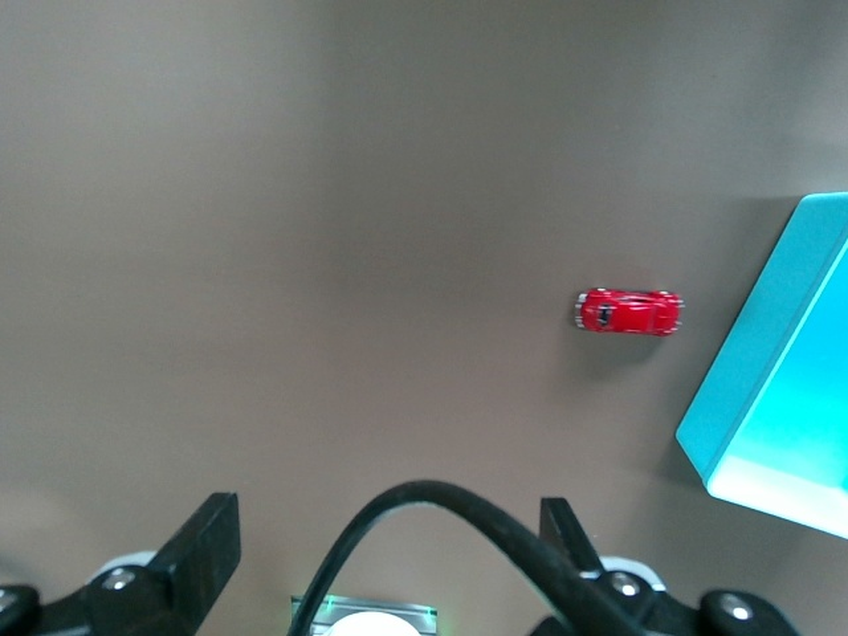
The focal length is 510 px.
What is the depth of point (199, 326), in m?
0.58
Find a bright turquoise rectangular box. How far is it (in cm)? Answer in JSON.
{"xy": [763, 427], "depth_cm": 58.9}
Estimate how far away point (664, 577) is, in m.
0.67
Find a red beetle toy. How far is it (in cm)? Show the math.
Pixel: (602, 310)
Opposite edges: (575, 309), (678, 314)
Apparent size = √((678 - 575)² + (314 - 309)²) = 103 px
True size ≈ 10.3 cm
Distance from the camera = focal length × true size / apparent size = 510 × 10.3 / 103 = 51.0 cm
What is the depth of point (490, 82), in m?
0.49
